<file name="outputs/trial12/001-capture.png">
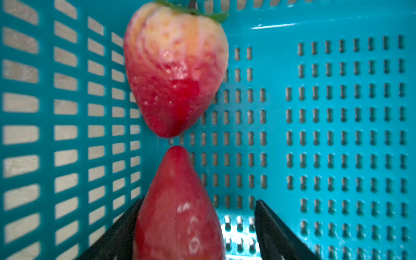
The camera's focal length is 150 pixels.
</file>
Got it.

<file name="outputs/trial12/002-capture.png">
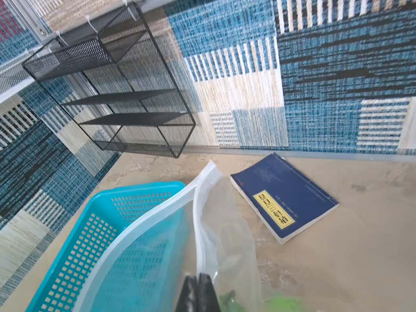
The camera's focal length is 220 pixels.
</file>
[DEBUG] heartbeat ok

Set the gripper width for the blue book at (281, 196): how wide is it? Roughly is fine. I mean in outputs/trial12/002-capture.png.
About 181 mm
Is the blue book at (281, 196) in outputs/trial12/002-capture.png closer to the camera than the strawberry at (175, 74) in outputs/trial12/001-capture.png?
No
